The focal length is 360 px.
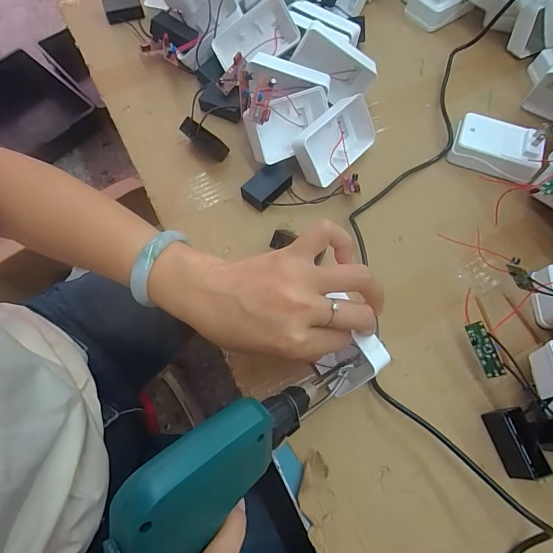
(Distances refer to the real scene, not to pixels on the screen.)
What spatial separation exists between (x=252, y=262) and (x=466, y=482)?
0.776 feet

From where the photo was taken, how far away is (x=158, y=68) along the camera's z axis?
450 millimetres

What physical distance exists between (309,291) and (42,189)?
0.737 ft

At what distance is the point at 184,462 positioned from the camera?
173 millimetres

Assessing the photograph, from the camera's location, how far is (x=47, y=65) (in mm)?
1410

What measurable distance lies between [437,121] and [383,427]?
1.168ft

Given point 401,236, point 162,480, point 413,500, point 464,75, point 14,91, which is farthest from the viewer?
point 14,91

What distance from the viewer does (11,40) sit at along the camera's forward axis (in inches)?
60.88

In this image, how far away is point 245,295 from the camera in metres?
0.232

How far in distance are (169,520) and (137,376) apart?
0.327 m

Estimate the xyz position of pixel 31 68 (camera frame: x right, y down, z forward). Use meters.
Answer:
(-0.979, -0.831, 1.451)

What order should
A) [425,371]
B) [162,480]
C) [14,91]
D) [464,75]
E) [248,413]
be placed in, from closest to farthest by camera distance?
1. [162,480]
2. [248,413]
3. [425,371]
4. [464,75]
5. [14,91]

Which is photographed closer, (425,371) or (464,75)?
(425,371)

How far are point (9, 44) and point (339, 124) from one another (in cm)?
184.7

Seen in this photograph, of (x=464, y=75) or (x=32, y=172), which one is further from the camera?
(x=464, y=75)

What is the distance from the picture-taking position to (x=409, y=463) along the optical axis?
287mm

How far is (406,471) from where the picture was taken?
0.933 feet

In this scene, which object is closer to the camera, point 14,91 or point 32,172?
point 32,172

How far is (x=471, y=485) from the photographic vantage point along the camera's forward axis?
0.915 ft

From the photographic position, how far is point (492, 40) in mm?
477

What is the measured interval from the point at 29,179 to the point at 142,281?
5.06 inches

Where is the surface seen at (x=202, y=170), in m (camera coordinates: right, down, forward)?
(-0.081, -0.116, 0.400)

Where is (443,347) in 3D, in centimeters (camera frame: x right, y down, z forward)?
(14.9, 6.3, 32.3)
